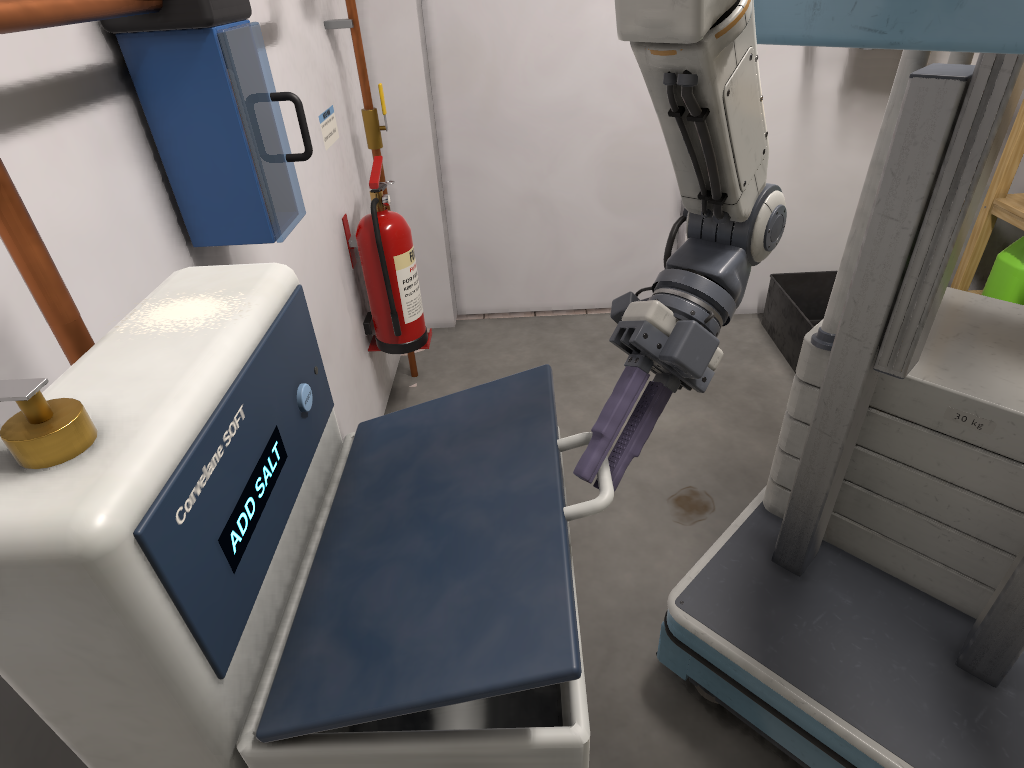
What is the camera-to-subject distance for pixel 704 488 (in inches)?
63.25

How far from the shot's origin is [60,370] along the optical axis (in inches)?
24.15

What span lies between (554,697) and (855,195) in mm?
2093

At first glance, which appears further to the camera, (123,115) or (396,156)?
(396,156)

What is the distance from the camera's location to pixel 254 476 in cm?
44.9

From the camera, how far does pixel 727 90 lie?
1.262 ft

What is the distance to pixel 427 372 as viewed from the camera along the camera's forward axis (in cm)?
213.7

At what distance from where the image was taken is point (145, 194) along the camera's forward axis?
764 millimetres

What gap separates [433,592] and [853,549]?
0.983 metres

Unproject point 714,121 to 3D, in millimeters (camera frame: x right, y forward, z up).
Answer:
(131, 395, 170)

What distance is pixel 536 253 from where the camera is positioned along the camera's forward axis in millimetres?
2310

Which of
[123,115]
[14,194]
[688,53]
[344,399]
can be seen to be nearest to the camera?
[688,53]

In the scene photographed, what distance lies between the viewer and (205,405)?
39.8 cm

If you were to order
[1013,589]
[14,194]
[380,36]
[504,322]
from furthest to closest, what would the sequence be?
[504,322]
[380,36]
[1013,589]
[14,194]

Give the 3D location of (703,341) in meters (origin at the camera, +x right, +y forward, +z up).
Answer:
(0.147, 0.468, 0.033)

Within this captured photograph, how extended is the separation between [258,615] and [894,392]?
93.9 cm

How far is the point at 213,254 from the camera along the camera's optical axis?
0.925 meters

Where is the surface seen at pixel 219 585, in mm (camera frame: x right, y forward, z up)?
(-189, 395, -130)

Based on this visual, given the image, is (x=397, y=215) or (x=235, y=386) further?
(x=397, y=215)

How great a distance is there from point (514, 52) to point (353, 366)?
112.7 centimetres

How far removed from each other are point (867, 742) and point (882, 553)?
33.7 cm

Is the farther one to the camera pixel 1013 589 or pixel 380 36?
pixel 380 36

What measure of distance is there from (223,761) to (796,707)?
33.60 inches
